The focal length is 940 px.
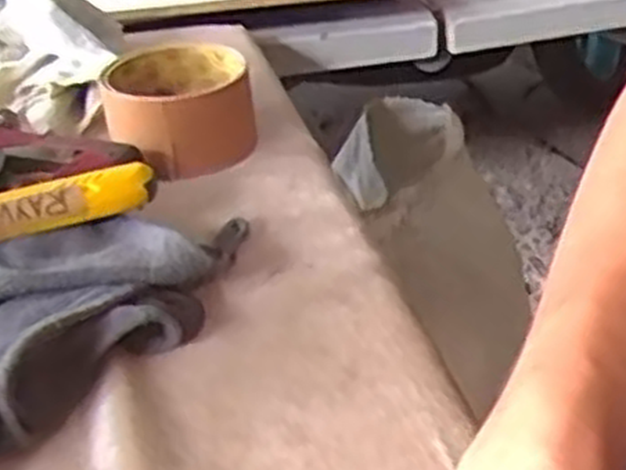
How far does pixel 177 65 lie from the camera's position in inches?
23.73

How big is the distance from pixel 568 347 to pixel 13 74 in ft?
1.589

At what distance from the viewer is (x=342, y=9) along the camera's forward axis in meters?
0.831

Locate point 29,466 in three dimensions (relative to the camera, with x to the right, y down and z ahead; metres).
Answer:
(-0.107, 0.088, 0.362)

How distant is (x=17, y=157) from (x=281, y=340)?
0.752ft

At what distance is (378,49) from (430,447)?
0.558m

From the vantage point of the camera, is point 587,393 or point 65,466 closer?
point 587,393

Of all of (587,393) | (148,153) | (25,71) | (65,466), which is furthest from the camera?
(25,71)

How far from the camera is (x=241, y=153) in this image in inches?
22.52

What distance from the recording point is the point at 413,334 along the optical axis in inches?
16.14

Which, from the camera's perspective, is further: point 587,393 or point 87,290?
point 87,290

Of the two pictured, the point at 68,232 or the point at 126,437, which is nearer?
the point at 126,437

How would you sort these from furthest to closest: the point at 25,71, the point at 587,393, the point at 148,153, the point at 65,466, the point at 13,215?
the point at 25,71, the point at 148,153, the point at 13,215, the point at 65,466, the point at 587,393

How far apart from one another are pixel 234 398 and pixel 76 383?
0.065 meters

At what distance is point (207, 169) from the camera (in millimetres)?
560

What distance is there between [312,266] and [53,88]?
9.69 inches

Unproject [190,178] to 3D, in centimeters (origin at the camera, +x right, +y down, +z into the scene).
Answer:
(-7.0, -3.2, 55.3)

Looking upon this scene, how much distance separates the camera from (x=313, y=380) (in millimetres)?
390

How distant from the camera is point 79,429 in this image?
0.374m

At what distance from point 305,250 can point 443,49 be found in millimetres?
448

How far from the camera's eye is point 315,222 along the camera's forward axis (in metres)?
0.496

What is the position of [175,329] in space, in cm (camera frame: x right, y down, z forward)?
(-5.8, 4.0, 40.4)

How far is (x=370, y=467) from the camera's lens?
34.5cm
